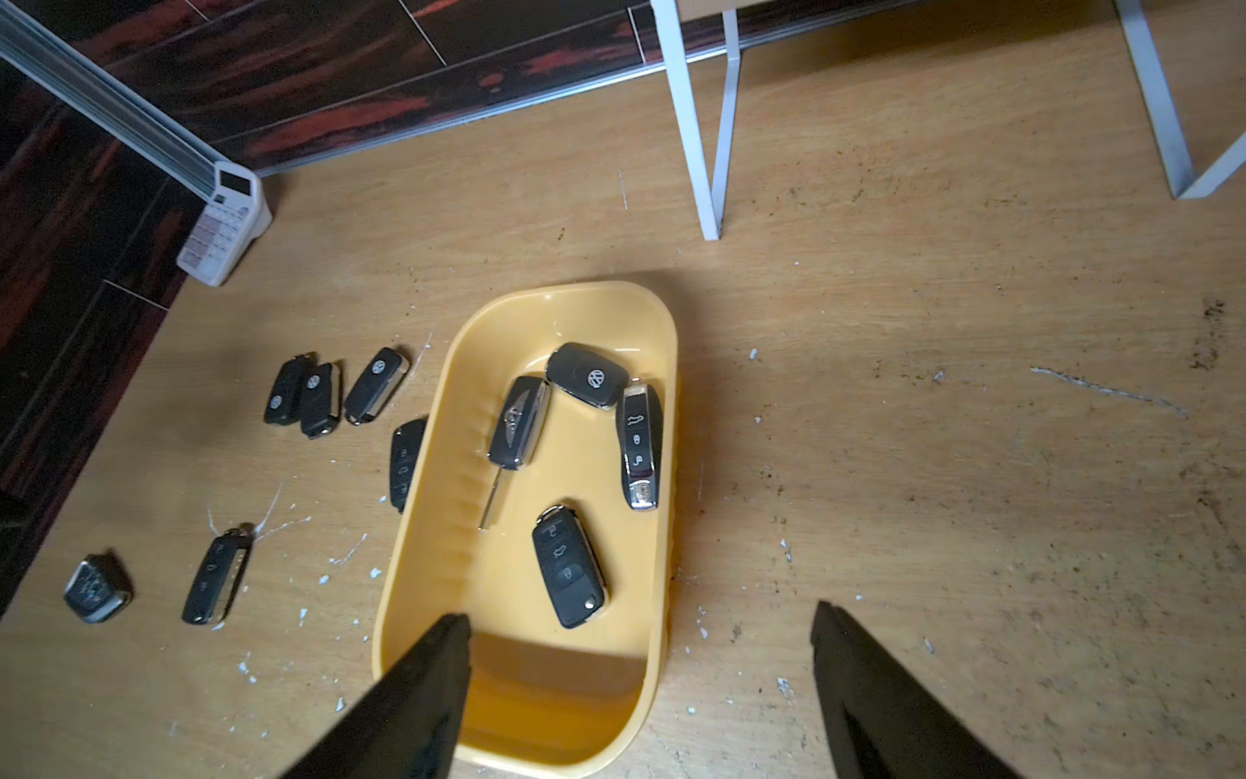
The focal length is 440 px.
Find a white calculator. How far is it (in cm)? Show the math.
Position in the image: (235, 217)
Opposite edges: (206, 284), (250, 171)
Size in pixels = sqrt((250 - 206)^2 + (284 - 171)^2) = 121 px
True size: about 14.9 cm
Distance = focal length * true size / size in pixels = 440 * 14.9 / 121 = 54.2 cm
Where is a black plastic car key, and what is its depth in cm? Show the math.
Position in the image: (292, 377)
Opposite edges: (278, 425), (299, 355)
Size in pixels = sqrt((299 - 278)^2 + (425 - 355)^2) = 73 px
True size: about 6.8 cm
Distance = focal length * true size / size in pixels = 440 * 6.8 / 73 = 41.0 cm
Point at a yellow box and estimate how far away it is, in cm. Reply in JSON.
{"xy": [560, 693], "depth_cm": 26.1}
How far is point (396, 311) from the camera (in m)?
0.45
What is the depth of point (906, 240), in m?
0.31
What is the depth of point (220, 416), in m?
0.47
